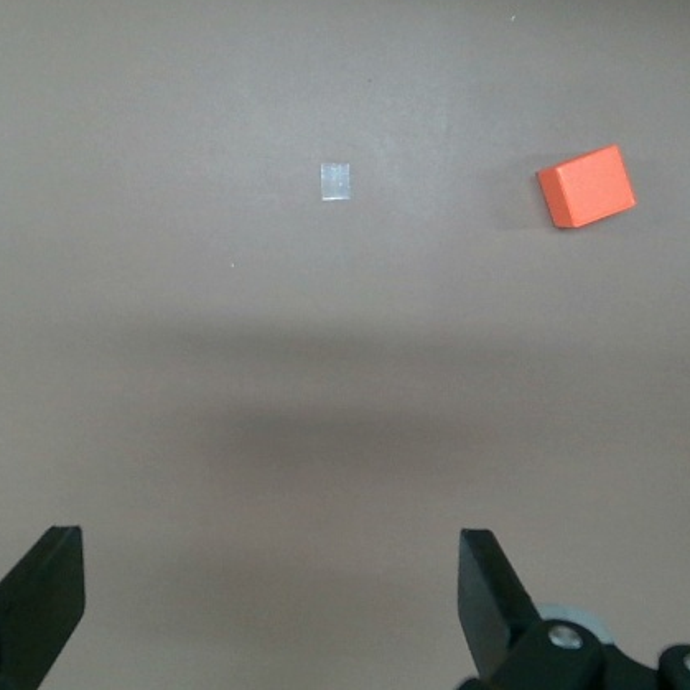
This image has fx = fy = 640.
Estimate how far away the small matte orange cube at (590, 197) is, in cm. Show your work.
Physical size ≈ 5.0 cm
Edge pixels: (576, 157), (598, 219)
Size in pixels = √((598 - 576)² + (219 - 157)²) = 66 px
Distance from the camera = focal length · physical size / size in pixels = 640 · 5.0 / 66 = 48.5 cm
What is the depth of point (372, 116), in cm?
53.0
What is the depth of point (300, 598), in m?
0.584
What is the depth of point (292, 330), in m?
0.555
